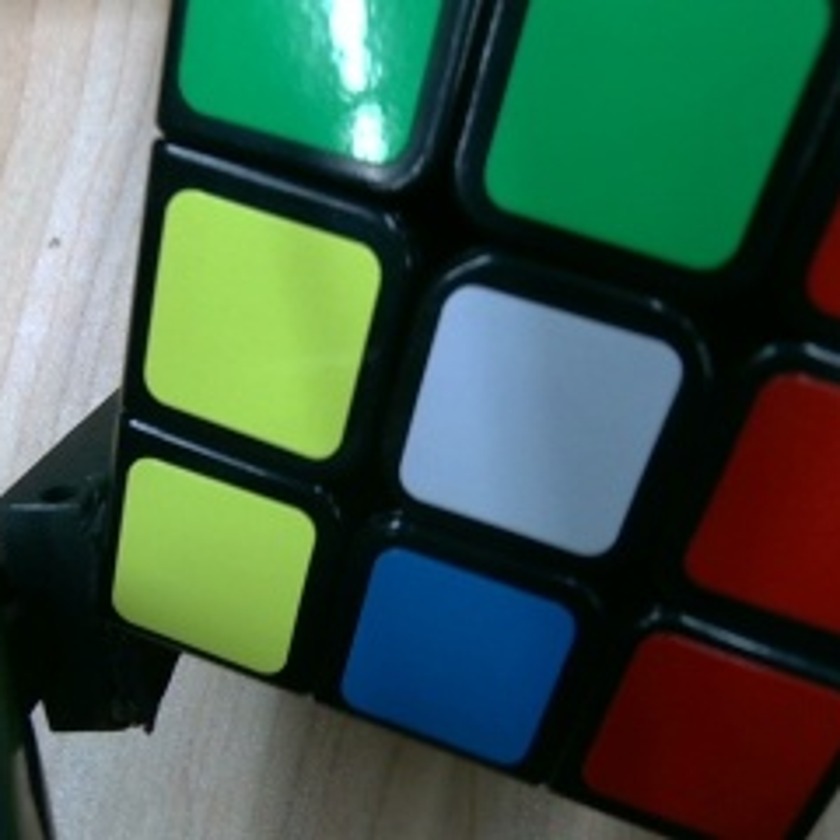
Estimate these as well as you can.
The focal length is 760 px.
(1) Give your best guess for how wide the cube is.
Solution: 0.014 meters
